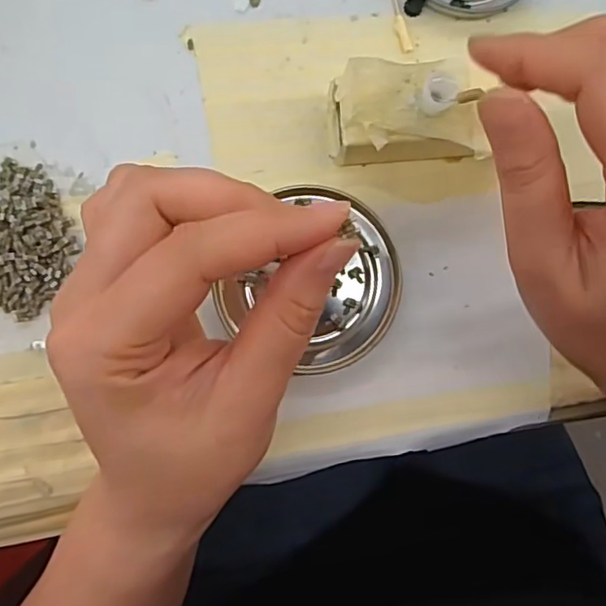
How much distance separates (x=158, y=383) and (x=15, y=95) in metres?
0.17

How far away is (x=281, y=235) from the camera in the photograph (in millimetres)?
159

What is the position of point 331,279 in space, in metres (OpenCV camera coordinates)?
(0.009, -0.007, 0.175)

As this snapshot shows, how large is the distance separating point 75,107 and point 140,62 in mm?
35

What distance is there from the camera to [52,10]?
269mm

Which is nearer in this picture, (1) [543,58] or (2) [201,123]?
(1) [543,58]

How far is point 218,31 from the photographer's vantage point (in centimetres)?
26.7

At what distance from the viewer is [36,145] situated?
267 millimetres

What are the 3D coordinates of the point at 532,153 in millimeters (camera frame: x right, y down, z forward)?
(65, -42, 158)

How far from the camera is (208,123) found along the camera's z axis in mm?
267

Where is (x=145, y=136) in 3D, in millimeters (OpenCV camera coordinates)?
(-69, -75, 268)

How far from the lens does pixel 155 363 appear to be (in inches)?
6.78

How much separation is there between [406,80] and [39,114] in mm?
162

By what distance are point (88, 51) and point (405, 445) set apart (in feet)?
0.74

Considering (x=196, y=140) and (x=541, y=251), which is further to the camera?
(x=196, y=140)

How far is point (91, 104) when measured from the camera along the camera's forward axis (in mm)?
269

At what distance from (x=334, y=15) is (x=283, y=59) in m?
0.03

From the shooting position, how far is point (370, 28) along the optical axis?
0.27 meters

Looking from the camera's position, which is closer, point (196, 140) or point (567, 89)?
point (567, 89)

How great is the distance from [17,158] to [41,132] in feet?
0.05

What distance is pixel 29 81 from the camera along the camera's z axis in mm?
268
